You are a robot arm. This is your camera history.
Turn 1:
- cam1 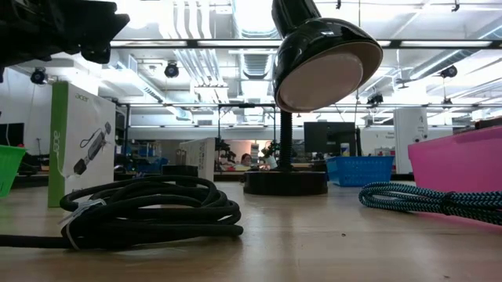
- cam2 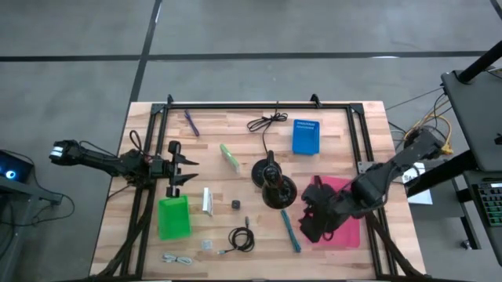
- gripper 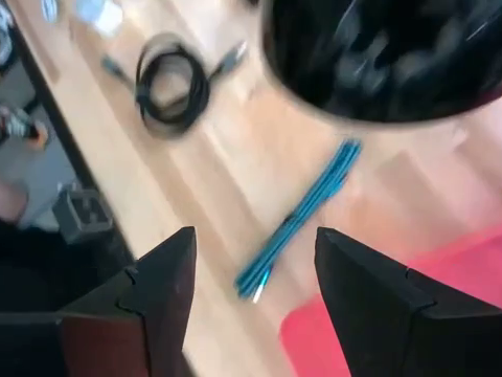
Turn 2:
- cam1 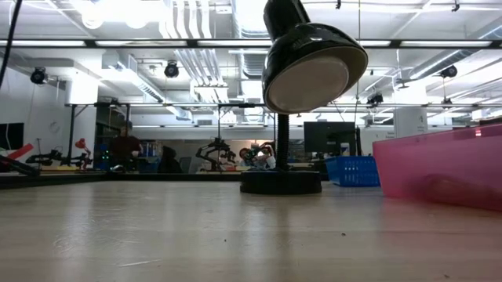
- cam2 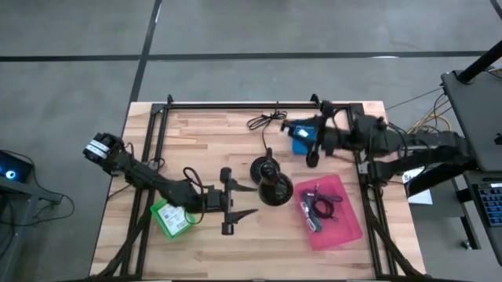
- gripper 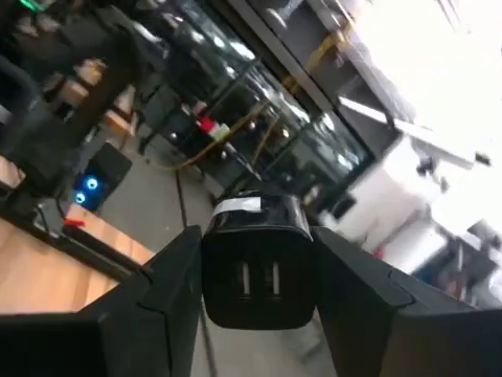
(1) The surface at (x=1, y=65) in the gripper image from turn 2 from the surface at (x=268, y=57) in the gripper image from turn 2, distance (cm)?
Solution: 450.4 centimetres.
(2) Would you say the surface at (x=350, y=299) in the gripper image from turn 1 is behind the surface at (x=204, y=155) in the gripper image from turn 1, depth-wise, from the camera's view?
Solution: No.
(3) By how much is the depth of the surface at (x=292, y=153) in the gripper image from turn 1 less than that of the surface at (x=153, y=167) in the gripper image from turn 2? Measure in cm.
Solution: 386.6 centimetres.
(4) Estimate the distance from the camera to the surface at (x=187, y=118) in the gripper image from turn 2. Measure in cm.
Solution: 449.8 centimetres.
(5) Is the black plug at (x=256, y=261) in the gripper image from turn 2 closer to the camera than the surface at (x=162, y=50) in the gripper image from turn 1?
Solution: Yes.
